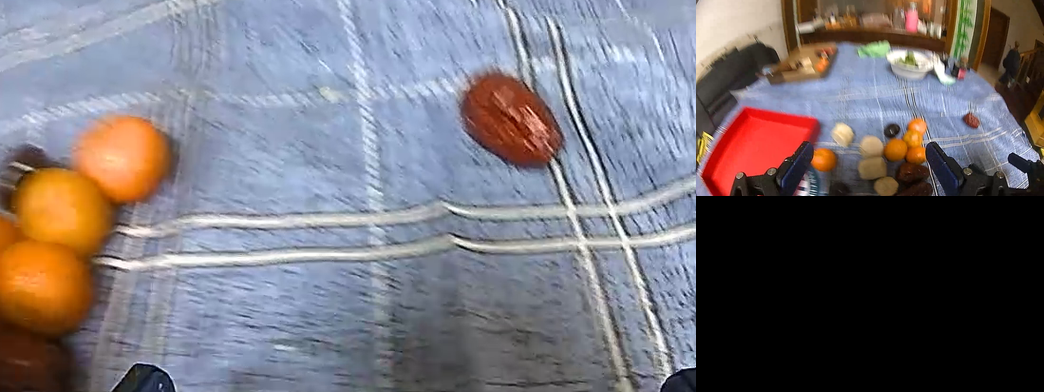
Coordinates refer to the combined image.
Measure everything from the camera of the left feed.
| the lone reddish-brown fruit at (512, 121) estimated length | 0.043 m |
| the lone reddish-brown fruit at (512, 121) est. width | 0.028 m |
| the lone reddish-brown fruit at (512, 121) distance to camera | 0.206 m |
